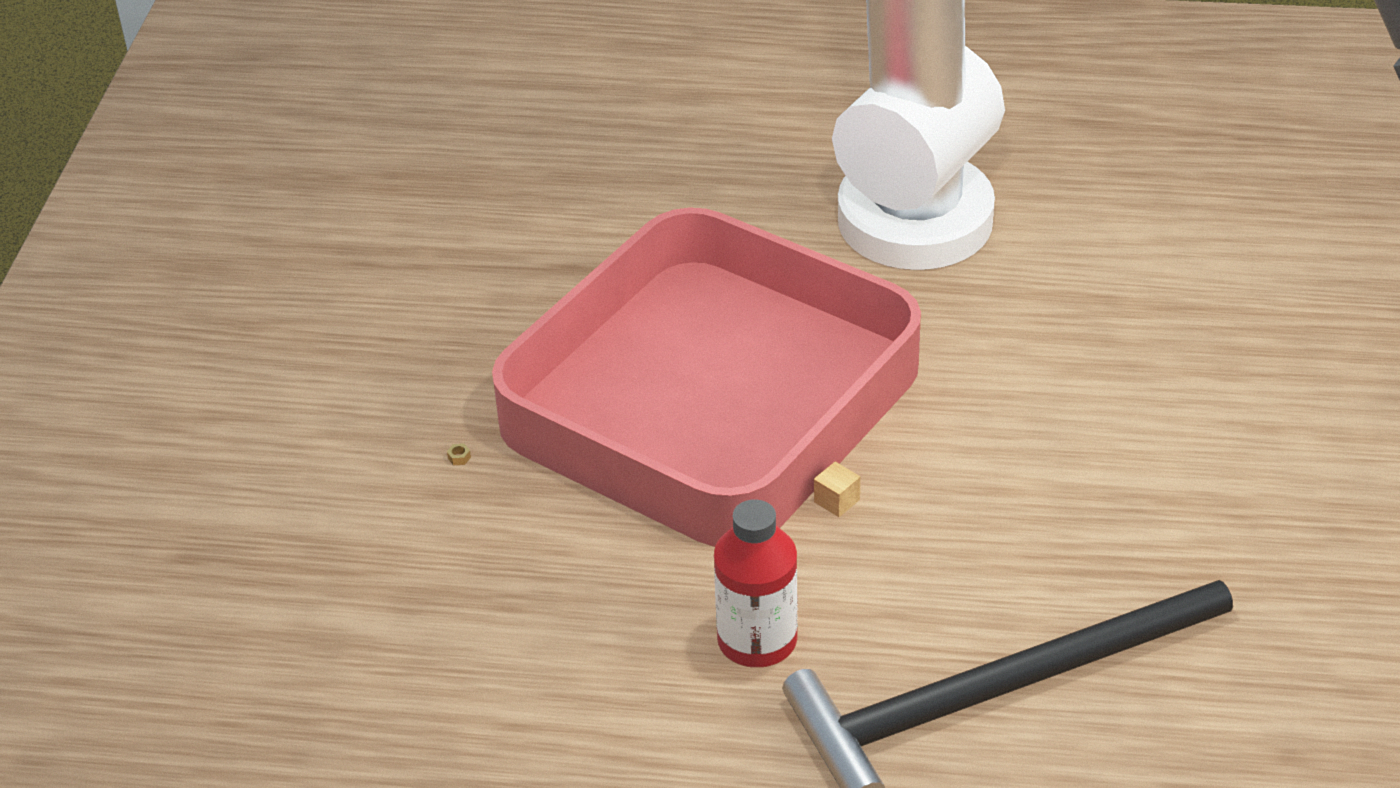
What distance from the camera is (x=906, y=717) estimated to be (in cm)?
160.6

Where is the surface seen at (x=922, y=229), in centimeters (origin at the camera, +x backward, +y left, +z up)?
(-197.8, -19.0, 14.0)

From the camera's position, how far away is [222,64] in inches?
88.90

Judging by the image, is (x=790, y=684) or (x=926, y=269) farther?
(x=926, y=269)

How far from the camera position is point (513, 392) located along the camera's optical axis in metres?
1.811

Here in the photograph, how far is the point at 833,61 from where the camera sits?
222.8 cm

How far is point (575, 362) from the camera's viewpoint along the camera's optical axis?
6.285 ft

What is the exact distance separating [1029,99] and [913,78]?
1.020ft

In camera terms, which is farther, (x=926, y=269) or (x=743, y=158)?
(x=743, y=158)

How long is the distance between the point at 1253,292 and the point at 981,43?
428mm

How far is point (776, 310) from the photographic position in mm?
1956

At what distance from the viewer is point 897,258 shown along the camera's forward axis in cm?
198.3

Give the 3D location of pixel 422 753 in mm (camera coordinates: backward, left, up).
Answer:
(-1623, 194, -252)

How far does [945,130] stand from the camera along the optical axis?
1912 mm

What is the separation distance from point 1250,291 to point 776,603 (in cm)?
57.6

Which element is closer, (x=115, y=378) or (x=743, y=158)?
(x=115, y=378)

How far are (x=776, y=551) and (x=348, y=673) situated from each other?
32.8 cm
